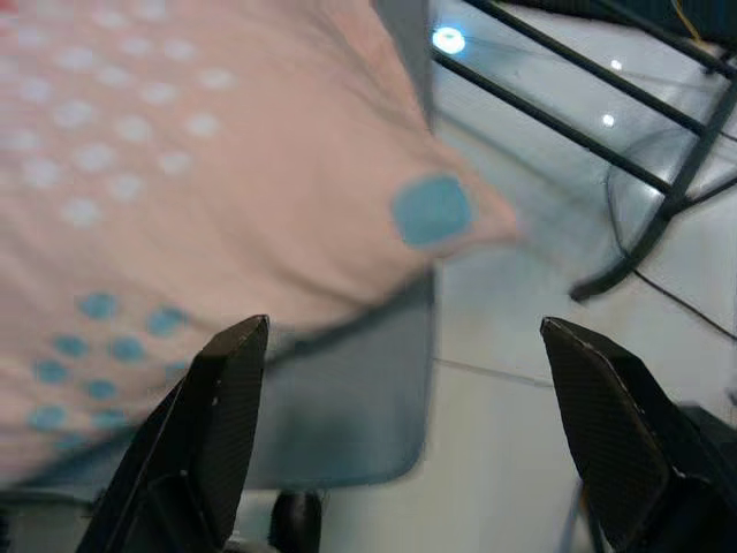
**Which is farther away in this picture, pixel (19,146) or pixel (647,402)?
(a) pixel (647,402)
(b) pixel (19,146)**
(b)

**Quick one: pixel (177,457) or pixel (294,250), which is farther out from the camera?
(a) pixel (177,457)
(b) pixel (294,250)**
(b)

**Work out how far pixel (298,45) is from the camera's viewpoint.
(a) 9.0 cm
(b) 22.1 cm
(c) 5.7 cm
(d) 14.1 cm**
(b)

